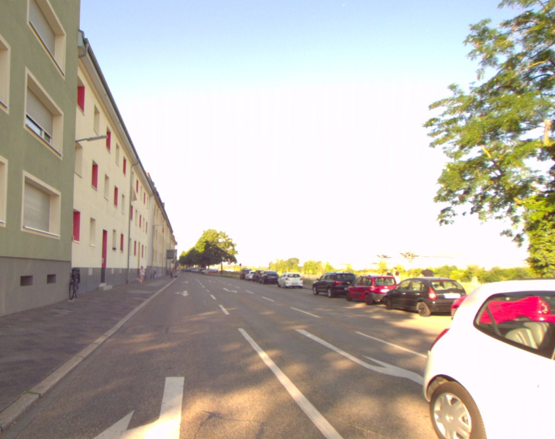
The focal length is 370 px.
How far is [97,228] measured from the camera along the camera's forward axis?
1837 cm

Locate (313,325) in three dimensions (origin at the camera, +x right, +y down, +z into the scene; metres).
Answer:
(0.95, 3.15, 11.23)

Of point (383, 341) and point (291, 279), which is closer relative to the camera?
point (383, 341)

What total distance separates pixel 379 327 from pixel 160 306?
8.13 meters

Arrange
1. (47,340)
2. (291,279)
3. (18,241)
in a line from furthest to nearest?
(291,279), (18,241), (47,340)

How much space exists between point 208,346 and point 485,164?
1941 cm

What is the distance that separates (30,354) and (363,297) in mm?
17446

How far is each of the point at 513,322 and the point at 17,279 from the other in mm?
10410

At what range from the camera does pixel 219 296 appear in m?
20.3

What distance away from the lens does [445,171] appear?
63.2 ft

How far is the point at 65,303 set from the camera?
40.9ft

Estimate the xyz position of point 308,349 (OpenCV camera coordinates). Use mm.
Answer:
(569, 2657, 7657)

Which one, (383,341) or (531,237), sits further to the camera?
(531,237)

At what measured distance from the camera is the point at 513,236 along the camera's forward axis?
2252cm

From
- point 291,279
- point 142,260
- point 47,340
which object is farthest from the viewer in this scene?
point 142,260

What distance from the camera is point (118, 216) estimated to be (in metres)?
24.1

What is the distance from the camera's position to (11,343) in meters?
6.12

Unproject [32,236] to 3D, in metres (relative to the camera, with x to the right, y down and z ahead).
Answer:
(-7.29, 0.39, 9.61)

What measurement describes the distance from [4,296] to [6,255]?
3.59ft

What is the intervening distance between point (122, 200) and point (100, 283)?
8408 millimetres

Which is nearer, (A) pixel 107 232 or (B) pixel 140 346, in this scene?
(B) pixel 140 346

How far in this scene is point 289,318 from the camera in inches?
497

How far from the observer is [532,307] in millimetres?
3100
